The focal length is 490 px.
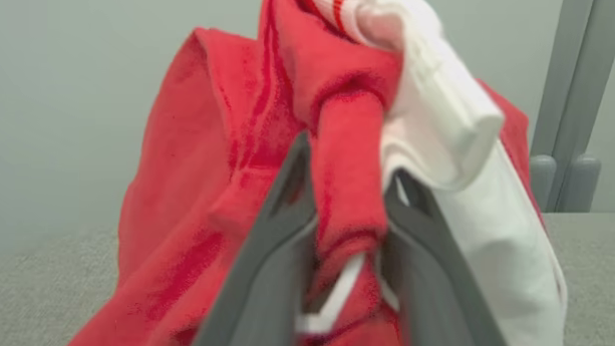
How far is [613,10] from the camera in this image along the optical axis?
0.503 metres

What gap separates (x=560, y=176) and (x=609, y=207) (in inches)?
3.91

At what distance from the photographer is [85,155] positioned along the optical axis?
0.638 meters

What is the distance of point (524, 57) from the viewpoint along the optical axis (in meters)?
0.537

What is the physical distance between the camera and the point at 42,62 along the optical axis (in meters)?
0.566

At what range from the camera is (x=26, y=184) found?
66.9 centimetres

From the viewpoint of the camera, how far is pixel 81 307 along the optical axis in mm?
319

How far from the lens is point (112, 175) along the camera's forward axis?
65.4 cm

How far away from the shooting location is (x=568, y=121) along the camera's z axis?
23.19 inches

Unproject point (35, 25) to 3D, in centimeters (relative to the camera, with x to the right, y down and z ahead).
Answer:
(-30.1, -16.4, 54.0)

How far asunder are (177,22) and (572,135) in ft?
1.640

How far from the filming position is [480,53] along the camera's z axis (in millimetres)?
536

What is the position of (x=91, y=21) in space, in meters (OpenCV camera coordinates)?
(-0.236, -0.167, 0.534)

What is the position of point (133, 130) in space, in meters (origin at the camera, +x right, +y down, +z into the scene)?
(-0.212, -0.053, 0.611)
